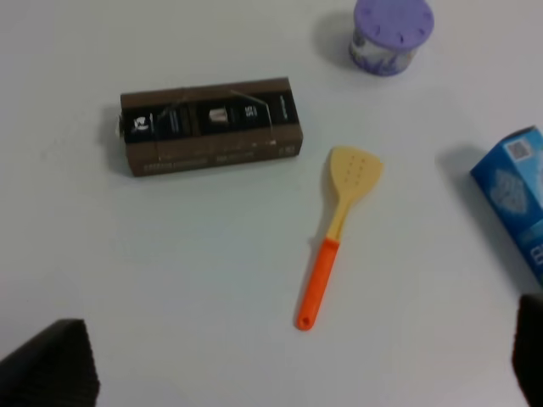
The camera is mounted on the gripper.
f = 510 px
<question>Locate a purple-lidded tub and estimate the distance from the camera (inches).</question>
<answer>(390, 33), 19.2 inches</answer>
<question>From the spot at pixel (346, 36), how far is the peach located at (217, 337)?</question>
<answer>I can't spot any peach.</answer>
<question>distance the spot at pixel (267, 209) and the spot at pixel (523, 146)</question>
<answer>Around 8.8 inches.</answer>
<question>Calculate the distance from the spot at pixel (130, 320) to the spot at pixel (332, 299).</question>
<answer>Around 6.4 inches.</answer>
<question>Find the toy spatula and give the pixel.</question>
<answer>(337, 234)</answer>
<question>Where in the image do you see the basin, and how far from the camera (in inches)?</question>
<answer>I can't tell, because I don't see any basin.</answer>
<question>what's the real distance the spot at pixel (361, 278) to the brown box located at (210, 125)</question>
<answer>Around 7.3 inches.</answer>
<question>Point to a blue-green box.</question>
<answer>(517, 199)</answer>
